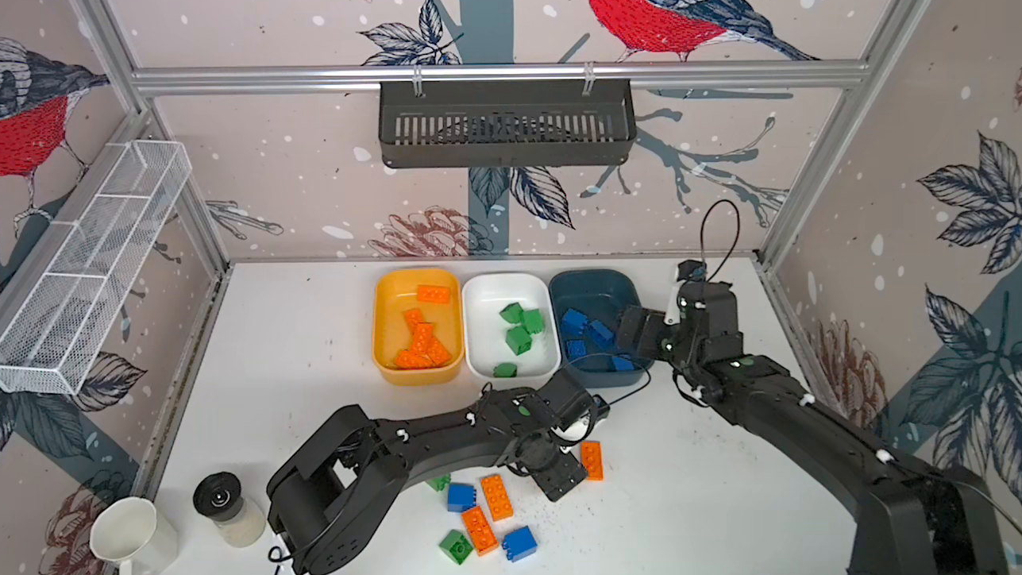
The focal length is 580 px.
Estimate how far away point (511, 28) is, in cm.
92.6
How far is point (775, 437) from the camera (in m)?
0.587
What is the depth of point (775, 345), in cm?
109.2
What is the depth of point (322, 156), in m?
1.089
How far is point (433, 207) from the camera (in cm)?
119.1
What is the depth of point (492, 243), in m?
1.251
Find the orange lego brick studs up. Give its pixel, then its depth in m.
(496, 494), 0.885 m
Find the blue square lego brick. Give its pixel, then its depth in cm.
(572, 319), 109.3 cm
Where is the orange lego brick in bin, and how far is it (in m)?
(426, 293), 1.155 m
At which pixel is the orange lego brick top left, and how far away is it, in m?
(414, 356), 1.063 m
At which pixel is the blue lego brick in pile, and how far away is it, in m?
(457, 492), 0.895 m
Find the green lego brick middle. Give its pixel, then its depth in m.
(534, 319), 1.096 m
